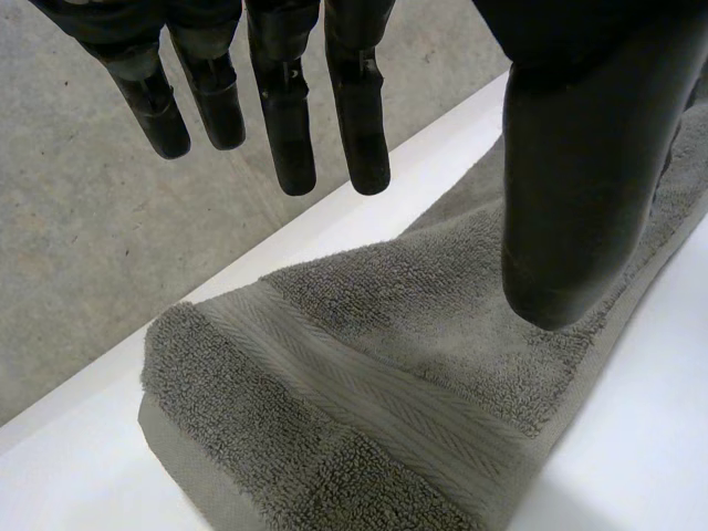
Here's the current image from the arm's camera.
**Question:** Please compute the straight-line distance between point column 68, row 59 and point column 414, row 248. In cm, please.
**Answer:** 56.8 cm.

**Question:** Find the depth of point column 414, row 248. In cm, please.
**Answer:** 24.5 cm.

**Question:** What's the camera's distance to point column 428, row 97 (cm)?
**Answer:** 82.3 cm.

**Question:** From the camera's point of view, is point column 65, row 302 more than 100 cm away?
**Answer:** No.

